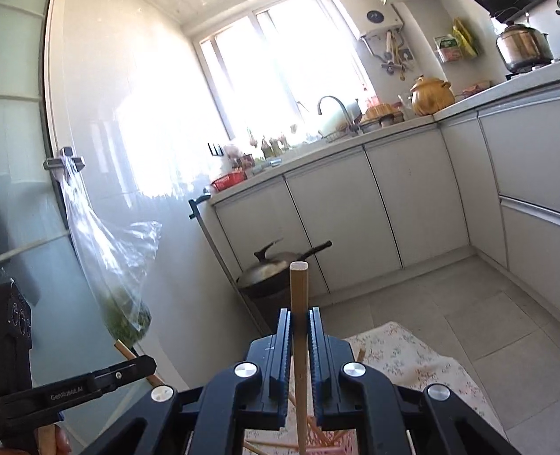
### Under 55 cm from the camera, the pink plastic lattice utensil basket at (334, 454)?
yes

### Which is further into the scene, pixel (101, 166) or pixel (178, 175)?
pixel (178, 175)

### From where the camera sits, does pixel (90, 319) lie nearer than pixel (355, 199)?
yes

### Let me know the depth of pixel (383, 312).
about 114 cm

### Which object, pixel (156, 57) or pixel (284, 69), has more distance to the camera?
pixel (284, 69)

### Using depth, how far is the pink plastic lattice utensil basket at (334, 454) from pixel (90, 319)?
about 52 cm

### distance pixel (156, 57) and pixel (383, 312)
about 182 cm

### Distance from pixel (101, 166) to pixel (178, 175)?
about 48 cm

